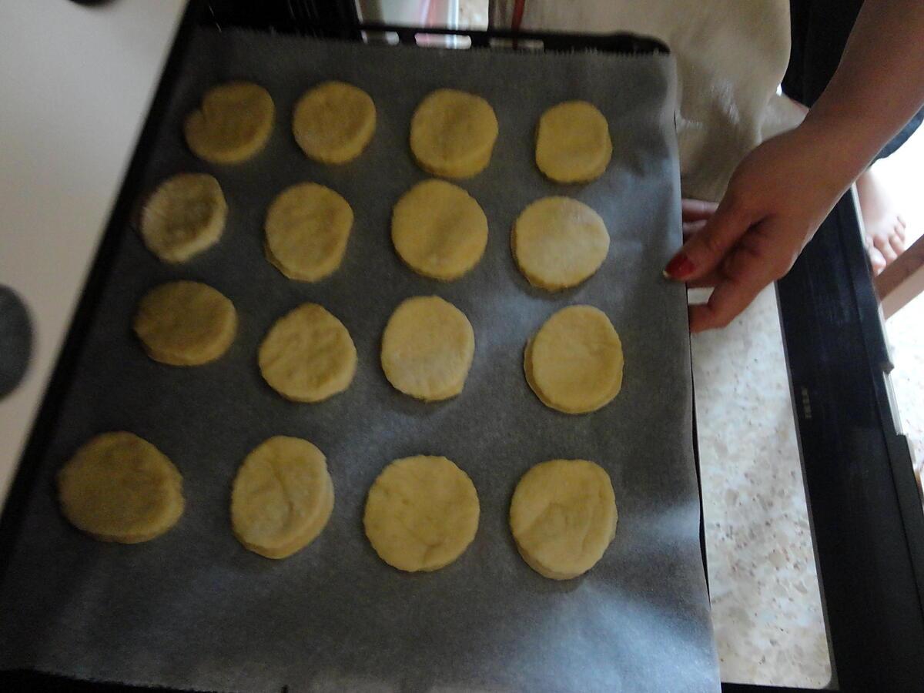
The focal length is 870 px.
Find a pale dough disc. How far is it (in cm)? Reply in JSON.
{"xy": [120, 489], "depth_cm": 47.7}
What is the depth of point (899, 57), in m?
0.478
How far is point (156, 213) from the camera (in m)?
0.543
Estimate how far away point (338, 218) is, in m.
0.549
